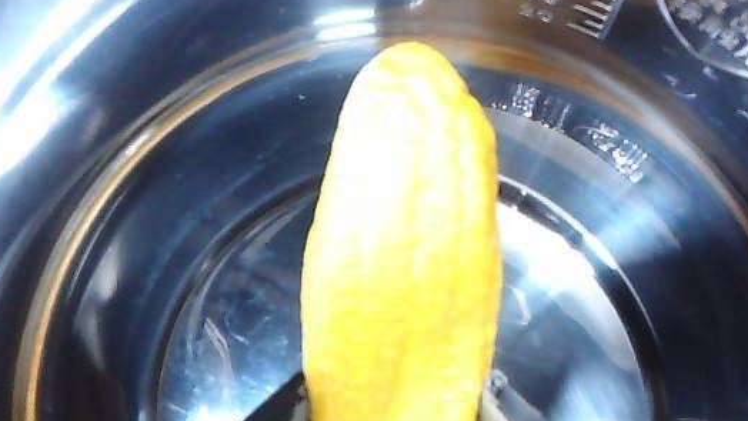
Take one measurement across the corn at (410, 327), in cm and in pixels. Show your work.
Physical size ~ 3.8 cm
Edges: (301, 321), (495, 333)
Size in pixels = sqrt((495 - 301)**2 + (333 - 321)**2) = 194 px
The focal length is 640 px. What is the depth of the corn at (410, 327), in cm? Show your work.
Distance = focal length * physical size / size in pixels = 640 * 3.8 / 194 = 12.5 cm
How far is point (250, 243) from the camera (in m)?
0.185
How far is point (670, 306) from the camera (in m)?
0.161
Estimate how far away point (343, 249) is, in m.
0.122
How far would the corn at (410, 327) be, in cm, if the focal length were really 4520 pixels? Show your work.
Distance = focal length * physical size / size in pixels = 4520 * 3.8 / 194 = 88.5 cm
